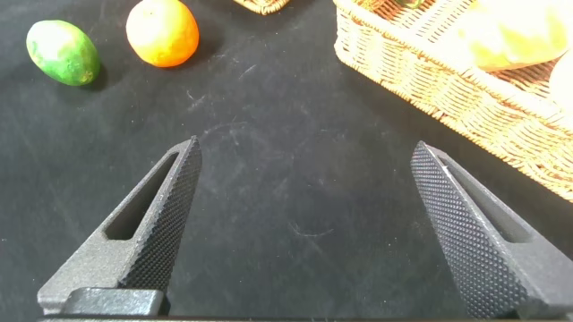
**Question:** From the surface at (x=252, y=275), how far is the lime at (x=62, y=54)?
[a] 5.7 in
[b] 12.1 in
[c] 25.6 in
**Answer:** b

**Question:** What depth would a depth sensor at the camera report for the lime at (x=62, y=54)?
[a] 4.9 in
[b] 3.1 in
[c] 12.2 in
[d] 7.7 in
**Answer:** c

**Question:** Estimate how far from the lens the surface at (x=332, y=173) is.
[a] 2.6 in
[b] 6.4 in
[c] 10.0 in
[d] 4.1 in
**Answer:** c

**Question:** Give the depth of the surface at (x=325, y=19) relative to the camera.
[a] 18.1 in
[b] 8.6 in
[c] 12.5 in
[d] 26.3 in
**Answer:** c

